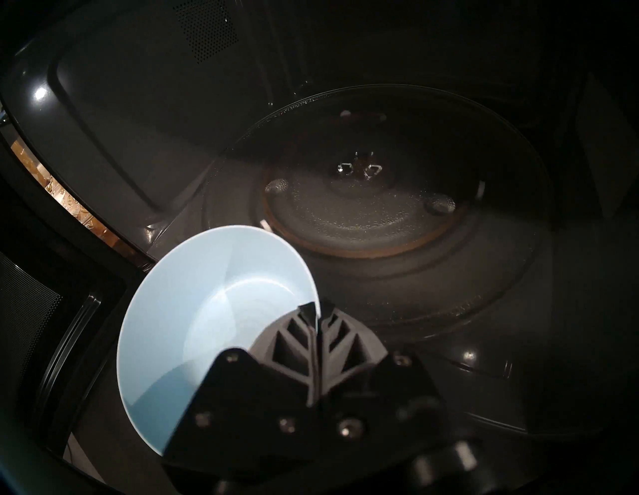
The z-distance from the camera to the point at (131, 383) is 11.0 cm.
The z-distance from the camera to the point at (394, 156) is 23.6 cm.
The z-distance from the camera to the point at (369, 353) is 7.7 cm.
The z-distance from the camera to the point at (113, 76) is 16.3 cm.
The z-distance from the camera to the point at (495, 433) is 11.7 cm.
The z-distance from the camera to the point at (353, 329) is 9.1 cm.
